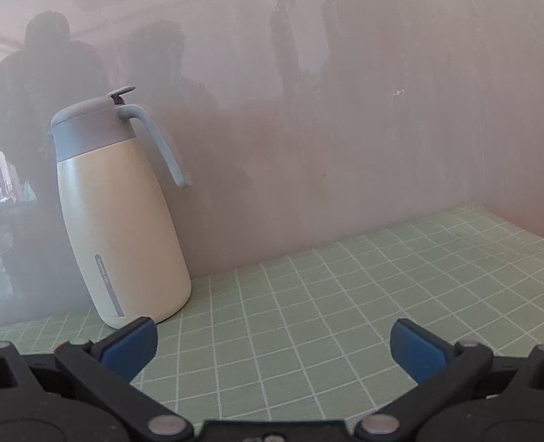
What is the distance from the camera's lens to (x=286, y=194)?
0.500 m

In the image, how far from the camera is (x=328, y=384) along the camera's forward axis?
9.94 inches

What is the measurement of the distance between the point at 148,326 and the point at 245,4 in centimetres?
45.3

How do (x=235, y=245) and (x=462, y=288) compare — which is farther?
(x=235, y=245)

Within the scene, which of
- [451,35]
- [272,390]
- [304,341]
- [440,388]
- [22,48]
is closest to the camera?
[440,388]

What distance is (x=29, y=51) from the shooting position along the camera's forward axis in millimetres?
392

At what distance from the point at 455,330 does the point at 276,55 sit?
0.395 meters

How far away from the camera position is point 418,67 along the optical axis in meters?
0.482

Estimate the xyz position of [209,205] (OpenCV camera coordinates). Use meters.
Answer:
(-0.084, -0.021, 0.488)

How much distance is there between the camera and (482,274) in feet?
1.100

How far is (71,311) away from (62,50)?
0.376m

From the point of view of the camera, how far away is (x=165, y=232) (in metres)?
0.395

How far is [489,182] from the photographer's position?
546 mm

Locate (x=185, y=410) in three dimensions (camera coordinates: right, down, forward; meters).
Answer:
(-0.069, 0.149, 0.252)

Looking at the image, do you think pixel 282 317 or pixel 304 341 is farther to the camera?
pixel 282 317

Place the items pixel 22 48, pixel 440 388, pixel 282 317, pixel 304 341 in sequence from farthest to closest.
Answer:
pixel 22 48 > pixel 282 317 > pixel 304 341 > pixel 440 388

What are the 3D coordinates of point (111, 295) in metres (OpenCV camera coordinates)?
(-0.177, 0.081, 0.364)

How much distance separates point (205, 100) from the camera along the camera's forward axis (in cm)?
45.4

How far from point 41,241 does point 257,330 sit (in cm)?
36.3

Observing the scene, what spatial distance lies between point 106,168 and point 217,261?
0.718ft

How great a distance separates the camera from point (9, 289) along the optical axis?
46.9 centimetres

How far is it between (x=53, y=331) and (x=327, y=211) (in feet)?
1.390

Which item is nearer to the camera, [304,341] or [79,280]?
[304,341]
